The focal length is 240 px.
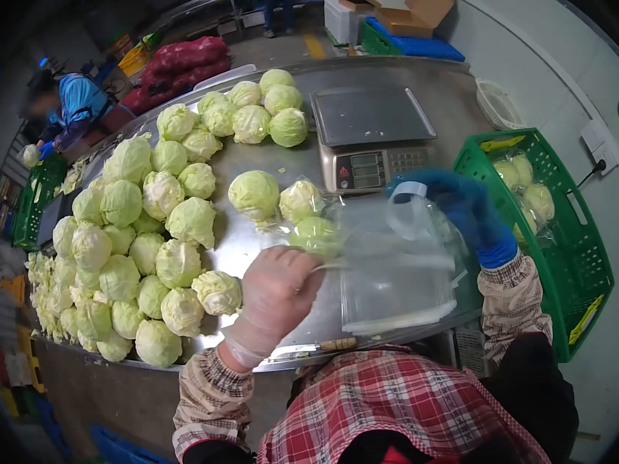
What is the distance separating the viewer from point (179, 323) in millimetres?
459

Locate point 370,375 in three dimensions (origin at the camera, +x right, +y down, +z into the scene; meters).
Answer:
(0.080, 0.191, 0.267)

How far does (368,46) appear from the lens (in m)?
1.182

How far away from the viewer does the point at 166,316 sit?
1.536ft

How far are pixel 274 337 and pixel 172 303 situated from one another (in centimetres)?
36.4

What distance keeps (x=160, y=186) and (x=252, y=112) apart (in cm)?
33.9

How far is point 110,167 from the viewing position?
0.491 m

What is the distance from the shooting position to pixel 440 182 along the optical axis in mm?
203

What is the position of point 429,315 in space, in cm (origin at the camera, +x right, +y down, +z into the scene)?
(30.5, 21.4, 52.8)

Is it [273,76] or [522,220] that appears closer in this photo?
[522,220]

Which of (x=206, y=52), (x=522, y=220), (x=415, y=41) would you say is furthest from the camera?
(x=206, y=52)

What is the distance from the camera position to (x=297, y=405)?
0.256 meters

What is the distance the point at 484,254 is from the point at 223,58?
8.521 feet

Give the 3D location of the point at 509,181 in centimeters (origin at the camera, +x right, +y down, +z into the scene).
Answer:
(61.0, -15.5, 52.2)

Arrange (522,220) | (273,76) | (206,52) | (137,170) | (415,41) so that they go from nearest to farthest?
(522,220), (137,170), (273,76), (415,41), (206,52)

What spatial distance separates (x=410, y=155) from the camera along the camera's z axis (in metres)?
0.606

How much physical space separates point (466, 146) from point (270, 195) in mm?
512

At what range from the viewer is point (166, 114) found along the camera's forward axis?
56.2cm

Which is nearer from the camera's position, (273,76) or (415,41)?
(273,76)

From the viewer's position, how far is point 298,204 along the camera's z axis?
0.550 metres

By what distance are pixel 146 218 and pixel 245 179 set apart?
33.9 cm

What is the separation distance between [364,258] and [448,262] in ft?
0.787
